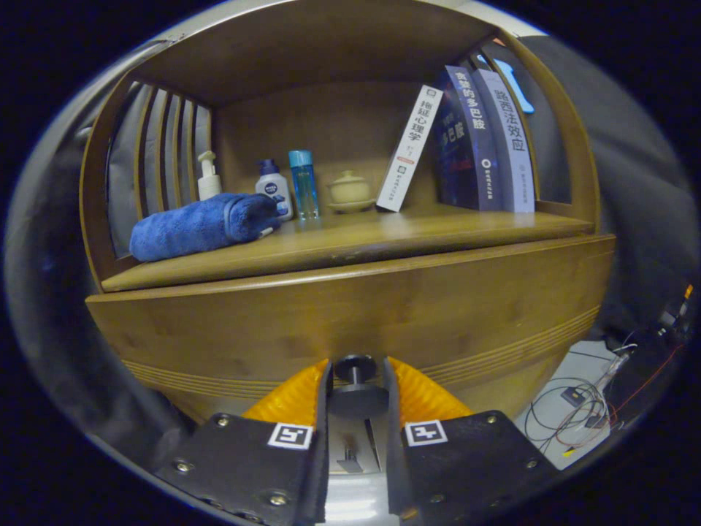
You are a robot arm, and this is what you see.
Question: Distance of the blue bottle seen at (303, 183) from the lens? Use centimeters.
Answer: 38.2 centimeters

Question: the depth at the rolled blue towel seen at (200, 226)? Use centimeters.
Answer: 19.7 centimeters

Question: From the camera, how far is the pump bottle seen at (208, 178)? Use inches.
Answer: 14.0 inches

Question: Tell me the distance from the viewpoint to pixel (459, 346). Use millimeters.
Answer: 151 millimeters

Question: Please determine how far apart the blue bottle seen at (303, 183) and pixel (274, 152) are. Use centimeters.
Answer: 15.0 centimeters

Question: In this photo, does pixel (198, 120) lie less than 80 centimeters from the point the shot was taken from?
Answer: yes

